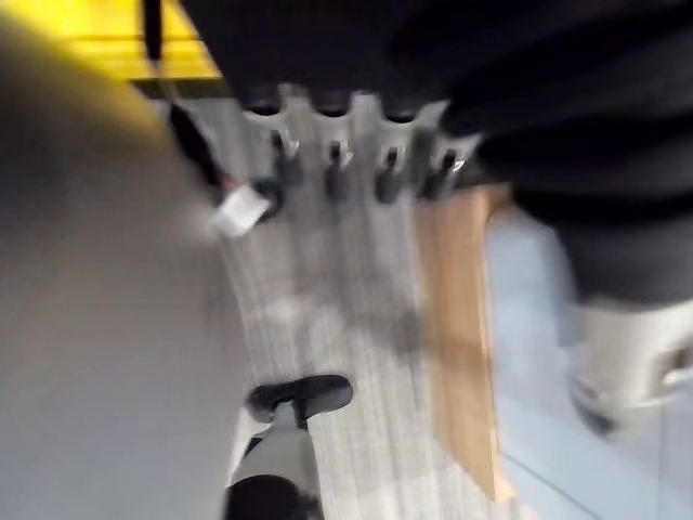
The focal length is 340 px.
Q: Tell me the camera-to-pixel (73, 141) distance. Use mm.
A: Around 112 millimeters.
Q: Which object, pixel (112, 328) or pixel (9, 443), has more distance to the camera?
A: Pixel (112, 328) is deeper.
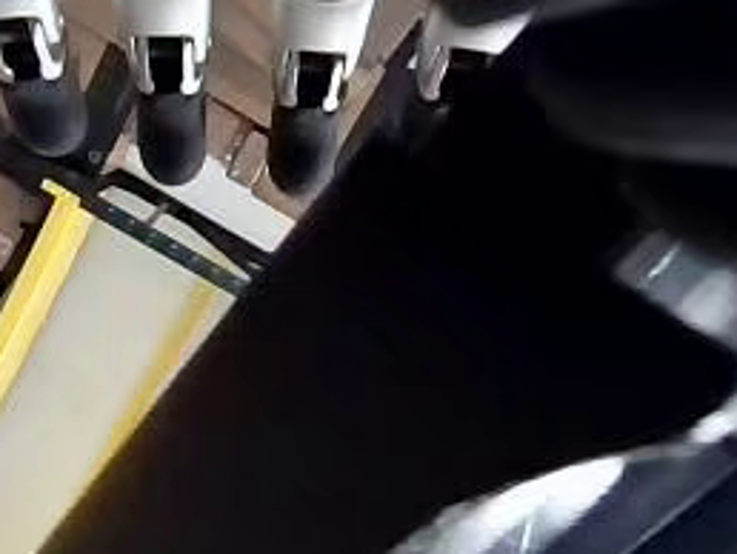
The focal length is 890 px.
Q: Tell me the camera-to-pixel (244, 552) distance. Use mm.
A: Around 112 millimeters.
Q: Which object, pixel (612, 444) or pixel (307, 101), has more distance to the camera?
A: Pixel (307, 101) is deeper.
